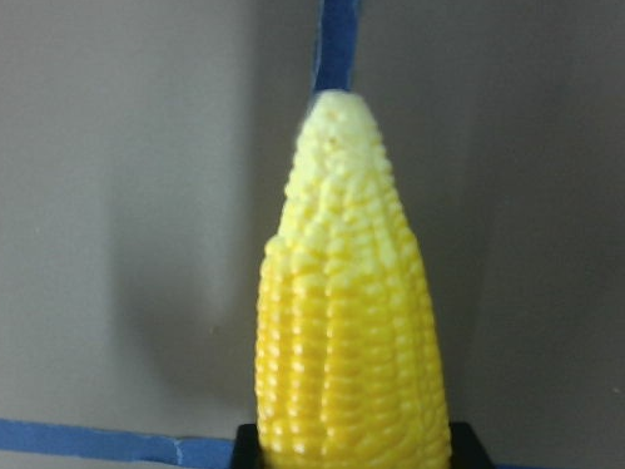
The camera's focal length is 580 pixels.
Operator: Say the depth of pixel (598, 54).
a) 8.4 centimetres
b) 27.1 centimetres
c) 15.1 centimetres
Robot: c)
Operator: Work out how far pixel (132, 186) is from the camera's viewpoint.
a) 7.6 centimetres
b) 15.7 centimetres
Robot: b)
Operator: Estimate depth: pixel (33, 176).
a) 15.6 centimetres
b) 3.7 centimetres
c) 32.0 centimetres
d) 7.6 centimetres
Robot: a)
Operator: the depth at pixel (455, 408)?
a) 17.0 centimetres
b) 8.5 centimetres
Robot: a)
